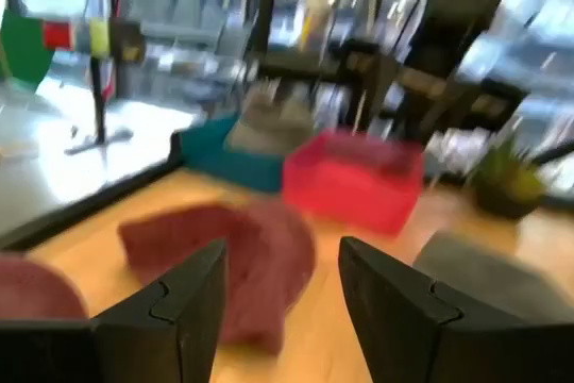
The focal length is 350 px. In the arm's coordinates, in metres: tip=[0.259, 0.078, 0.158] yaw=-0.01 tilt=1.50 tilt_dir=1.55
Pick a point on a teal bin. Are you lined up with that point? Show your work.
Teal bin: at (249, 169)
Spot straight below the gripper: below the image
Gap right in the image ≈ -0.004 m
Gap up in the image ≈ 0.402 m
Image right, in the arm's axes = (cos(yaw), sin(yaw)) = (cos(-0.01), sin(-0.01)) = (1.000, -0.010)
Image up, in the arm's axes = (-sin(yaw), cos(yaw)) = (0.010, 1.000)
Move = gap right × image right + gap up × image up = -0.004 × (1.000, -0.010) + 0.402 × (0.010, 1.000) = (0.000, 0.402) m
New position = tip + move = (0.259, 0.078) + (0.000, 0.402) = (0.259, 0.480) m
Length of the move = √(0.000² + 0.402²) = 0.402 m
Lined up (within 0.02 m)? 0.402 ≥ 0.02, so no
